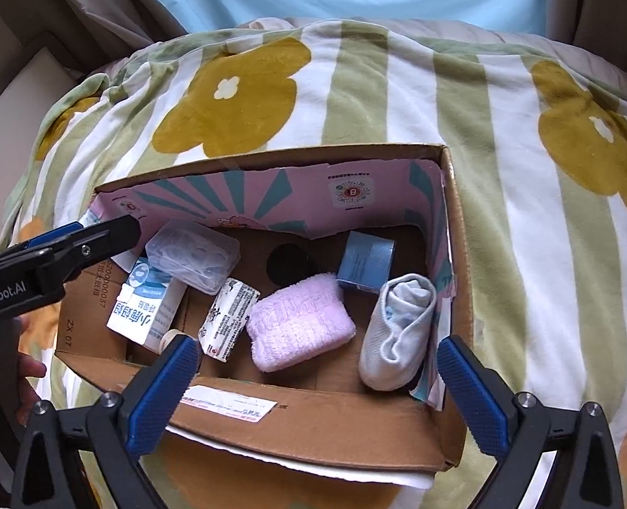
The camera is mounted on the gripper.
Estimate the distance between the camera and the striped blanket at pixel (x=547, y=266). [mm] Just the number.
186
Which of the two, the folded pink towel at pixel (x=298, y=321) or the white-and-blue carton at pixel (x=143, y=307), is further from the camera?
white-and-blue carton
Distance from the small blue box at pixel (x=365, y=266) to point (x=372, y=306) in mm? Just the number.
37
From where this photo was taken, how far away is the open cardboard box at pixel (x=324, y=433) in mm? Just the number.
123
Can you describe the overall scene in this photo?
An open cardboard box holding several small items, including cartons, a clear plastic case and a fuzzy pink bundle, sits on a striped, flower-patterned blanket. Black gripper parts with blue pads reach in from the edges of the view.
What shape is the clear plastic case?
It is roughly rectangular with rounded corners.
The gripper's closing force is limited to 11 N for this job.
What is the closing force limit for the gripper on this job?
The closing force limit is 11 N.
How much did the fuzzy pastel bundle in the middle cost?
The photo doesn't show a price for it, so I can't tell.
